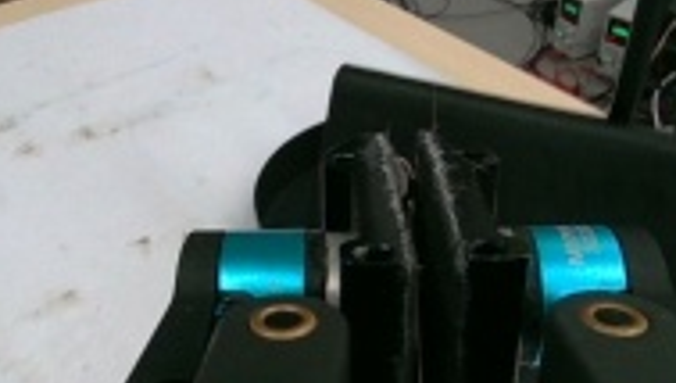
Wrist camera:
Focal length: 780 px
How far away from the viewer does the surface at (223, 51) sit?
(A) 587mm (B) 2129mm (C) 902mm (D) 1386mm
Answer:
(A) 587mm
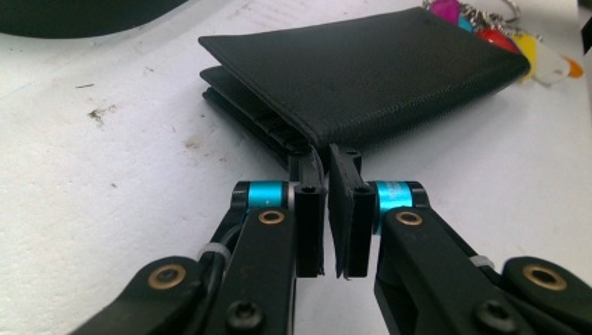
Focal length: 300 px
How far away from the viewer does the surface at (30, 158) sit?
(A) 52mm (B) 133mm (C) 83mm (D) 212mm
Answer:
(B) 133mm
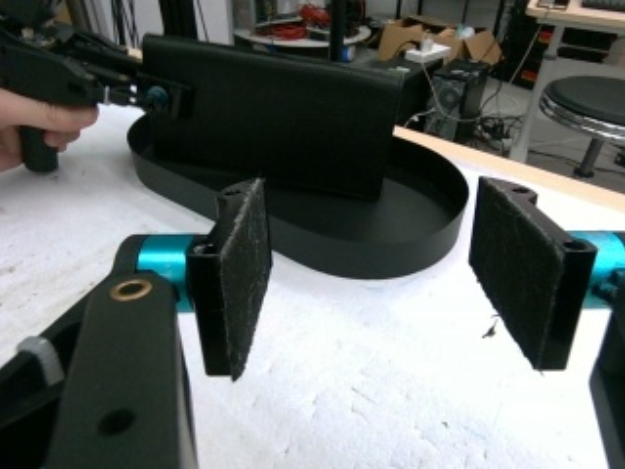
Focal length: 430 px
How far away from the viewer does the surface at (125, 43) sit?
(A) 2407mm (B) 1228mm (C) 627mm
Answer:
(B) 1228mm
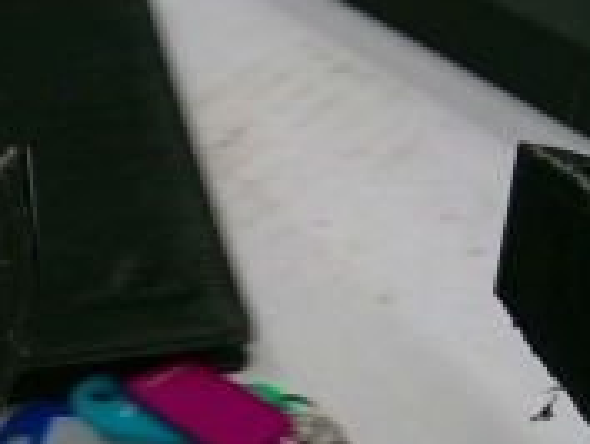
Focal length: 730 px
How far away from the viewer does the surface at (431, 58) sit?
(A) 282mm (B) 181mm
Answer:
(A) 282mm
